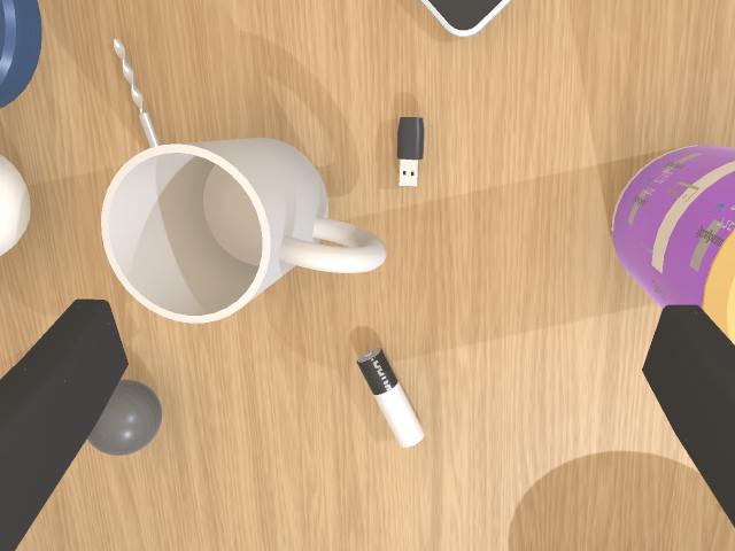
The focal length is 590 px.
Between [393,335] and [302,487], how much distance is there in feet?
0.35

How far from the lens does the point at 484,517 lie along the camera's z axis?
31.3cm

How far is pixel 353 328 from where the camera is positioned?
0.30 meters

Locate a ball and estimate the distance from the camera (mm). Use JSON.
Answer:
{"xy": [128, 420], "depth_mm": 298}

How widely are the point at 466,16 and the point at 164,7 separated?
0.14m

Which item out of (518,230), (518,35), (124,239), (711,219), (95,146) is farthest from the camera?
(95,146)

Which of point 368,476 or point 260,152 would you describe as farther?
point 368,476

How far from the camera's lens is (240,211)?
290 mm

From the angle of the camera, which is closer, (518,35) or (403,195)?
(518,35)

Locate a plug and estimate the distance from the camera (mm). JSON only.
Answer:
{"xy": [410, 148], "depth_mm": 261}

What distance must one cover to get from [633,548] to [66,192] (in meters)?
0.35

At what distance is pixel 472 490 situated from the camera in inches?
12.21

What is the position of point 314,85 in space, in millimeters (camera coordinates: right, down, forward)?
(-25, -88, 272)

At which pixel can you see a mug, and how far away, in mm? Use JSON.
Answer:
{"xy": [213, 226], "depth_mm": 295}

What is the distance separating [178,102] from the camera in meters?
0.29

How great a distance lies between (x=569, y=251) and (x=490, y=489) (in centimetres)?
13.1

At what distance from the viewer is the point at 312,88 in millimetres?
273

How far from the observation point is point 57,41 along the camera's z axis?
0.29m

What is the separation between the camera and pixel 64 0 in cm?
28.4

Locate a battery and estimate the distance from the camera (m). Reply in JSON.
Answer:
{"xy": [391, 397], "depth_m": 0.290}

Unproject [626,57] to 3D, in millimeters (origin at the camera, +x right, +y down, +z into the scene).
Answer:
(108, -91, 246)
